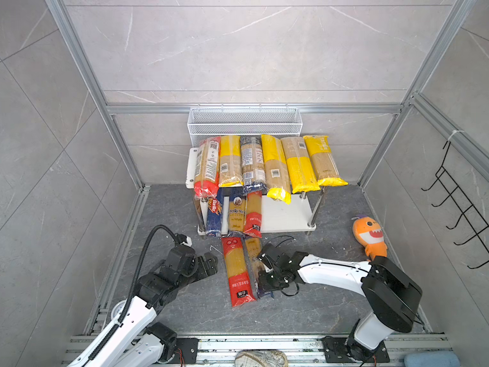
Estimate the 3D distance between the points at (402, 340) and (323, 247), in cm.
39.7
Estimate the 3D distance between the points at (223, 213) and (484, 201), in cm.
84.9
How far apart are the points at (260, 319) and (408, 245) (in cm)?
68.1
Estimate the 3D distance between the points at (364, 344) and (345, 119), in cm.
83.3
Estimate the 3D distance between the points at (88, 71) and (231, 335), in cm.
104.2
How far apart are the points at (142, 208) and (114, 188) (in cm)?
16.9
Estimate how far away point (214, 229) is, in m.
0.922
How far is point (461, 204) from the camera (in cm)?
72.2
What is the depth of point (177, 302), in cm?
85.0
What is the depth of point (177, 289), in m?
0.562
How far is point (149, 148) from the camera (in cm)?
110.0
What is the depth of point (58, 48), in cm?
72.5
